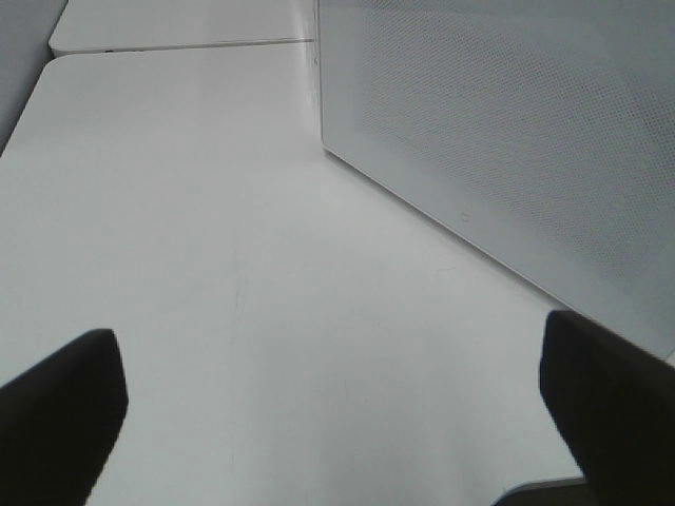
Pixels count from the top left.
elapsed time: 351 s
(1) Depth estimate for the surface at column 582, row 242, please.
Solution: 359 mm
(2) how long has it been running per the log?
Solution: The elapsed time is 351 s.
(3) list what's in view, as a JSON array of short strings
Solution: ["white flat surface", "grey dotted panel", "black gripper fingers"]
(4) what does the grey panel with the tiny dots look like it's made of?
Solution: It looks like perforated sheet metal, though it could be a textured plastic.
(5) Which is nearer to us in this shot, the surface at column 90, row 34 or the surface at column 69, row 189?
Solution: the surface at column 69, row 189
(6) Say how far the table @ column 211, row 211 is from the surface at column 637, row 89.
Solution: 358 mm
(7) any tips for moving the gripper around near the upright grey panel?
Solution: Go slowly and avoid bumping it.
